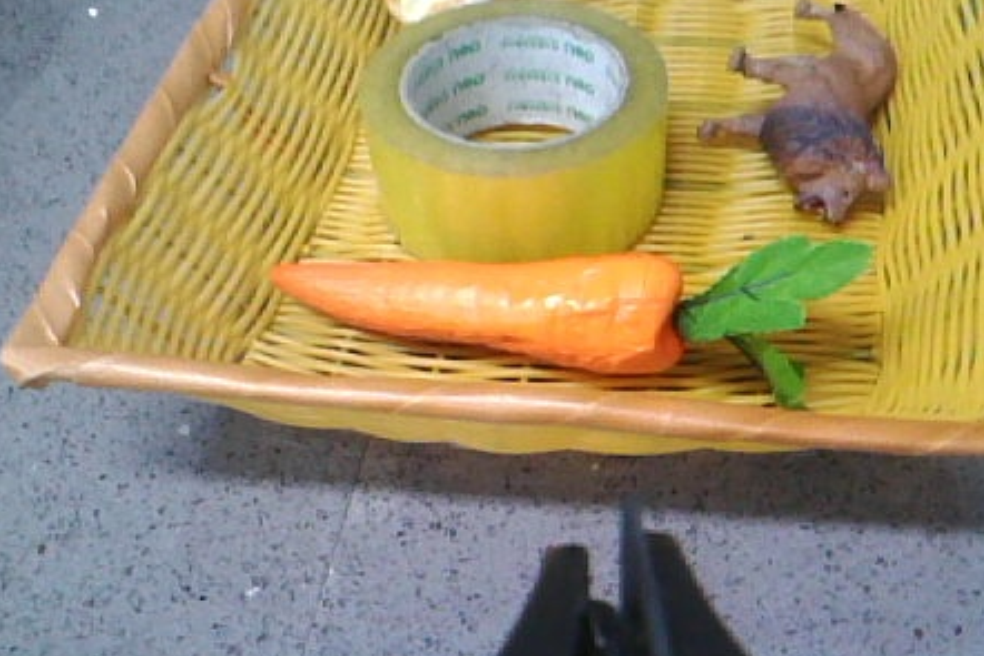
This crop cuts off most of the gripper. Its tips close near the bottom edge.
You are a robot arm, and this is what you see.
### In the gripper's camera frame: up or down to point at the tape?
Up.

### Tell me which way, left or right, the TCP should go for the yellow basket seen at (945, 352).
Right.

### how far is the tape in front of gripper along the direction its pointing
Roughly 33.5 cm.

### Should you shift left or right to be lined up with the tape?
Left.

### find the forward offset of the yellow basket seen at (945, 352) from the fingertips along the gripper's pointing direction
Roughly 20.9 cm.

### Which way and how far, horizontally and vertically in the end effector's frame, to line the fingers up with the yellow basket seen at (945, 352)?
Right by 10.1 cm, down by 5.2 cm.

